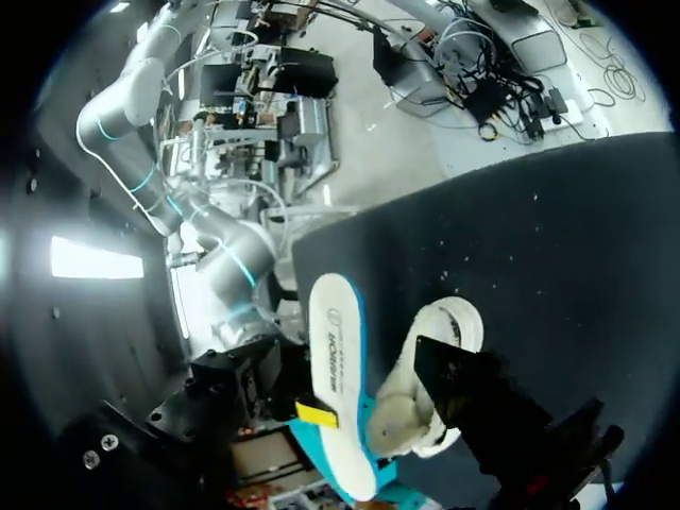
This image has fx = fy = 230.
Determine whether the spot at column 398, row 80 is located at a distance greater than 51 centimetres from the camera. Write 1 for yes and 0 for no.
1

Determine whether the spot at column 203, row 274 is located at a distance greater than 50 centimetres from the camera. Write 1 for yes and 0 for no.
0

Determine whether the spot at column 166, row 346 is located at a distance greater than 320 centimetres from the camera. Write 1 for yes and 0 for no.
1

